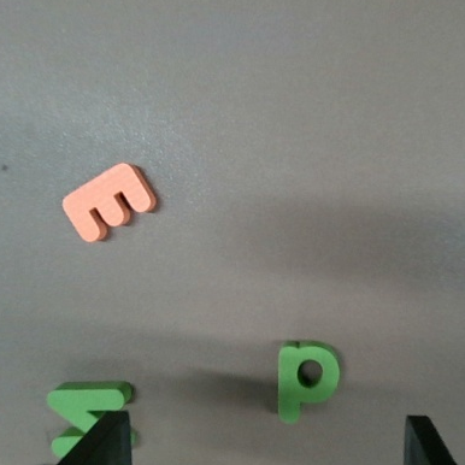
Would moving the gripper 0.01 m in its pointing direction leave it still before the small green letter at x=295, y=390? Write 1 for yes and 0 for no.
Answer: 1
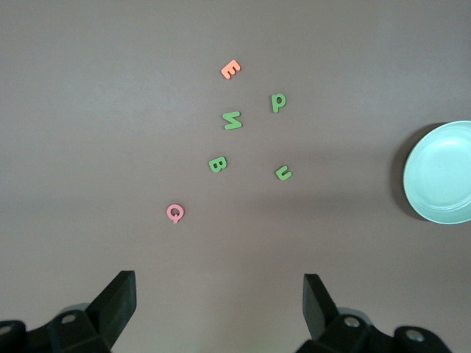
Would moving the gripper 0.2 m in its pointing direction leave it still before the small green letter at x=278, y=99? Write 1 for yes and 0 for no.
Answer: 1
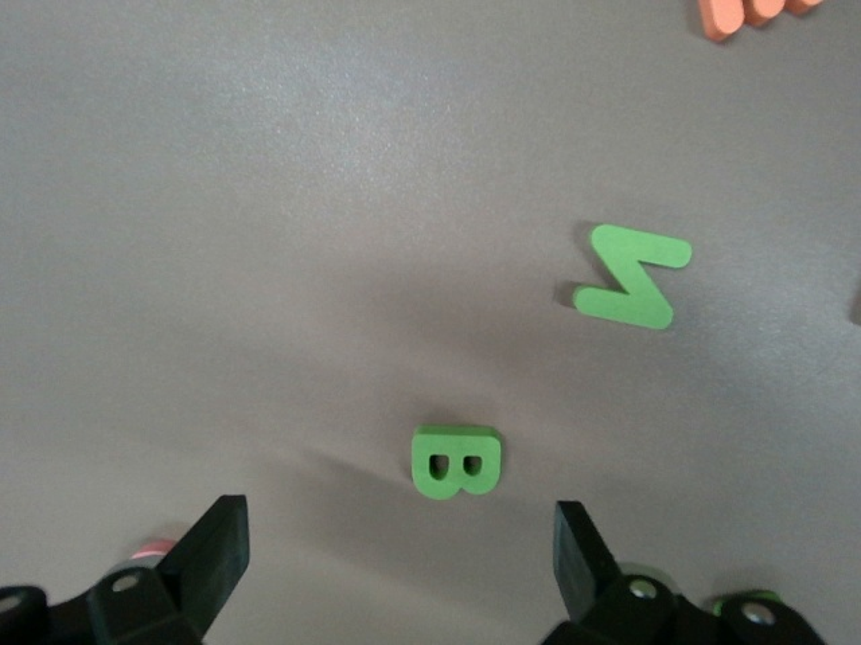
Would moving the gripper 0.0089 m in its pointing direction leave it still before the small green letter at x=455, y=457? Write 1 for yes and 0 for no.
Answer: 1
